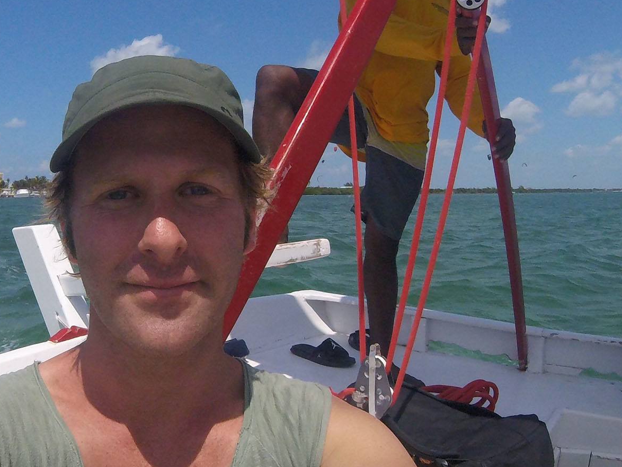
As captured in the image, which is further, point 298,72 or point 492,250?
point 492,250

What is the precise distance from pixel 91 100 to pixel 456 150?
5.63ft

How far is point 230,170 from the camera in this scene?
116cm

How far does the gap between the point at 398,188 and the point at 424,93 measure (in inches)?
19.5

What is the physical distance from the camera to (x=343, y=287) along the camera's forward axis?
28.2 ft

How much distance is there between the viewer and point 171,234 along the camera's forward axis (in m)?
1.05

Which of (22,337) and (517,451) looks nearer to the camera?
(517,451)

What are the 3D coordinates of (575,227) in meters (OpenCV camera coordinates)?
(10.05, -0.37, 27.32)

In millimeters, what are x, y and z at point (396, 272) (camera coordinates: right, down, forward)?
(388, 181, 3238)

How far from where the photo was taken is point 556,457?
3.00m

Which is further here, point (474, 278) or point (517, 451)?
point (474, 278)

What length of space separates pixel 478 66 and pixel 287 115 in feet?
2.55

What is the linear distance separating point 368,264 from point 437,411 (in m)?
0.82

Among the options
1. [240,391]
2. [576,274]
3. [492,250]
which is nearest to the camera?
[240,391]

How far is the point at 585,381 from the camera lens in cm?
408

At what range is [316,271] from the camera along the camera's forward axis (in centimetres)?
1012

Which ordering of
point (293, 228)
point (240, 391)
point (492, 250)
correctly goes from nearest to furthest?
point (240, 391), point (492, 250), point (293, 228)

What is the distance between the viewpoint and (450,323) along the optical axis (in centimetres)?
460

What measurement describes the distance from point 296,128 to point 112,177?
3.33 feet

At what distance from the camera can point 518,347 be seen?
4161mm

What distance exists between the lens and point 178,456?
1.15 m

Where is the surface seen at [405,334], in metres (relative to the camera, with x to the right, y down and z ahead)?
(0.60, 0.68, 4.59)

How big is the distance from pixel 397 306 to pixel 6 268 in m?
10.6
